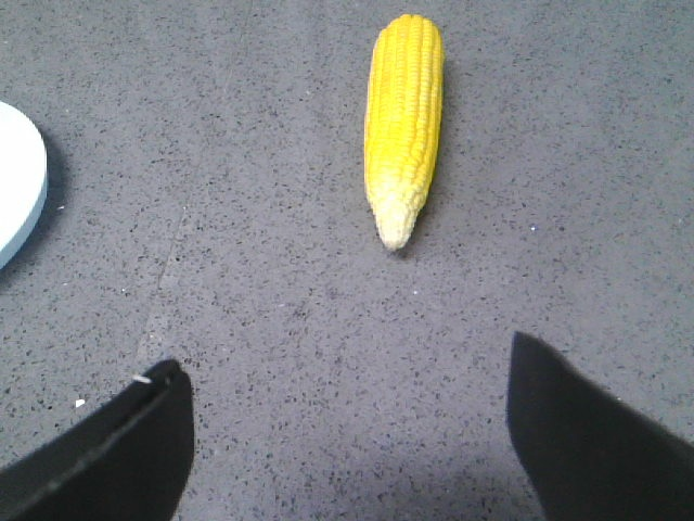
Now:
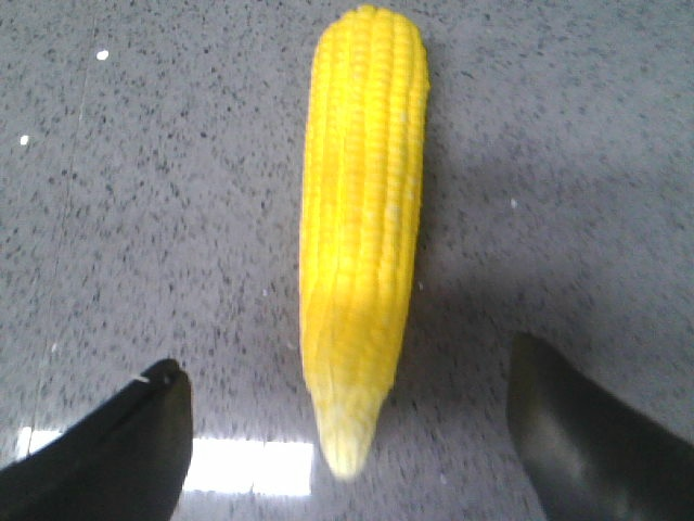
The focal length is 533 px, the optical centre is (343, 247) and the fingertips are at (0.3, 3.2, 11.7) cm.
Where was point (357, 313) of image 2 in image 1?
[403, 141]
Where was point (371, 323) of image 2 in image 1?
[412, 147]
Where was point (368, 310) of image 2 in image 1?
[410, 140]
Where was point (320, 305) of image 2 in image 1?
[379, 141]
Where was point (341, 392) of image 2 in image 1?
[393, 185]
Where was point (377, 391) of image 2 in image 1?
[417, 188]
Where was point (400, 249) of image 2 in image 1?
[430, 116]
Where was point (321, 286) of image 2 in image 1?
[380, 131]
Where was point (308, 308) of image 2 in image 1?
[371, 148]
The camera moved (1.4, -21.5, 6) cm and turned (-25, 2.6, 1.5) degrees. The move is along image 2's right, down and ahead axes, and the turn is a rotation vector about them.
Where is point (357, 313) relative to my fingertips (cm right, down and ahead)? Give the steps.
Same point in image 1: (403, 141)
Lens distortion: small
Without the rotation = (403, 141) rotated by (25, -2.6, -1.5) degrees = (382, -144)
Shift in y = -144 - 313 = -457 px
Pixels from centre = -144 - 247 = -391 px
Depth = (focal length · move down - pixels from centre · move ahead) / shift = (533 · (-21.5) - (-391) · 6) / (-457) = (-11459.5 - (-2346)) / (-457) = -9113.5 / (-457) = 19.9 cm
Right of the camera = (x - centre x) · depth / focal length = (357 - 343) · 19.9 / 533 = 0.5 cm
Down from the camera = (y - centre y) · depth / focal length = (313 - 247) · 19.9 / 533 = 2.5 cm
From the fingertips = (right, down, depth) - fingertips = (0.5, 2.5, 19.9) - (0.3, 3.2, 11.7) = (0.2, -0.7, 8.2) cm
Between the fingers? no
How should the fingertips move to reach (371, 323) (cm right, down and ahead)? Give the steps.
Same point in image 1: (412, 147)
Lens distortion: small
Without the rotation = (412, 147) rotated by (25, -2.6, -1.5) degrees = (392, -136)
Shift in y = -136 - 323 = -459 px
Pixels from centre = -136 - 247 = -383 px
Depth = (focal length · move down - pixels from centre · move ahead) / shift = (533 · (-21.5) - (-383) · 6) / (-459) = (-11459.5 - (-2298)) / (-459) = -9161.5 / (-459) = 20.0 cm
Right of the camera = (x - centre x) · depth / focal length = (371 - 343) · 20.0 / 533 = 1.1 cm
Down from the camera = (y - centre y) · depth / focal length = (323 - 247) · 20.0 / 533 = 2.9 cm
From the fingertips = (right, down, depth) - fingertips = (1.1, 2.9, 20.0) - (0.3, 3.2, 11.7) = (0.8, -0.3, 8.3) cm
Between the fingers? no
